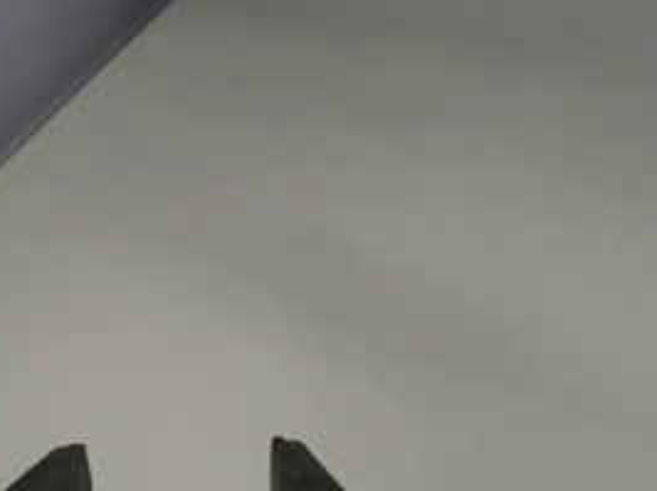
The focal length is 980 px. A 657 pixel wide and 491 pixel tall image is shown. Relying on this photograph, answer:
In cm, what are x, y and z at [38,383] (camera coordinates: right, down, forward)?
(-17.4, 8.3, 56.8)

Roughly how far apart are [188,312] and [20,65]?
1.159 feet

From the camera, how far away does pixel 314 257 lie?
0.573 metres

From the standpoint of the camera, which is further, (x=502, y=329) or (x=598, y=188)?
(x=598, y=188)

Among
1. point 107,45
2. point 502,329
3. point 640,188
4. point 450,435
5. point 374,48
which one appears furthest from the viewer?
point 107,45

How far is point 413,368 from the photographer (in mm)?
498

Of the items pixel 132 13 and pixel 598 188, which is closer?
pixel 598 188

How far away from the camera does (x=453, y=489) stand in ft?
1.454

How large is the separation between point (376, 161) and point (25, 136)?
31.1cm

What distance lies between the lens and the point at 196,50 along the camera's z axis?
2.532 feet

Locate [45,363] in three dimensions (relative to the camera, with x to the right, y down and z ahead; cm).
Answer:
(-17.2, 7.2, 57.8)

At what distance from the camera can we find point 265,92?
703 millimetres

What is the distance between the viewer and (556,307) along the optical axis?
19.63 inches

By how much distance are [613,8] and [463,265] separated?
220 millimetres

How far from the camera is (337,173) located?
24.33 inches

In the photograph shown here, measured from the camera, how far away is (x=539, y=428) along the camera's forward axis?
0.454 meters

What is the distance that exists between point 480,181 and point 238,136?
182 mm

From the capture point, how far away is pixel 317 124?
2.165 ft

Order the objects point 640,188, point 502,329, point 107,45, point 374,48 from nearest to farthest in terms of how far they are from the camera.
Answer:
point 502,329 < point 640,188 < point 374,48 < point 107,45

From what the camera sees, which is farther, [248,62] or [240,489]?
[248,62]

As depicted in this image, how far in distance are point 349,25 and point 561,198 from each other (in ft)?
0.817

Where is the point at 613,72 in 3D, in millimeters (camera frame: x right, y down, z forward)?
(165, -100, 606)

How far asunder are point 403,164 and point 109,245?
198mm
